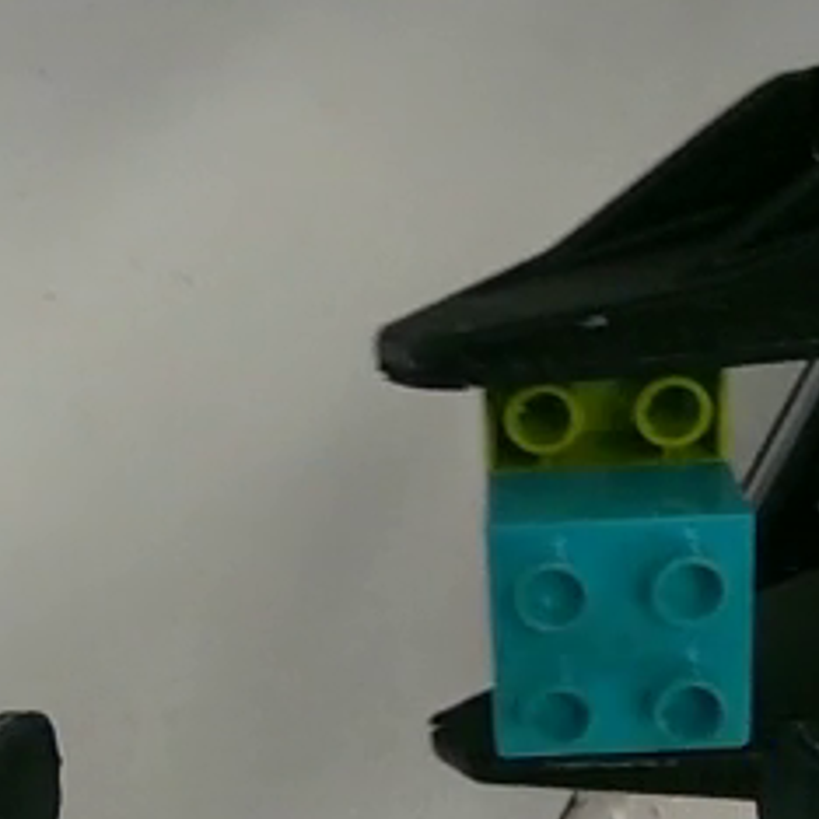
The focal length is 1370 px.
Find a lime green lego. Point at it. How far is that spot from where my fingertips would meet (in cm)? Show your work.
Where the fingertips would meet: at (397, 748), depth ~ 14.9 cm
Lime green lego: at (607, 421), depth ~ 17.1 cm
Forward = object depth - fingertip depth = 17.1 - 14.9 = 2.2 cm
Right of the fingertips ~ 2.5 cm
Down from the fingertips ~ -3.8 cm
Straight-line distance = sqrt(forward**2 + right**2 + down**2) = sqrt(2.2**2 + 2.5**2 + (-3.8)**2) = 5.1 cm
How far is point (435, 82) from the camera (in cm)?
46.1
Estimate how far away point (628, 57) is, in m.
0.52
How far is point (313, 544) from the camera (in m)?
0.42
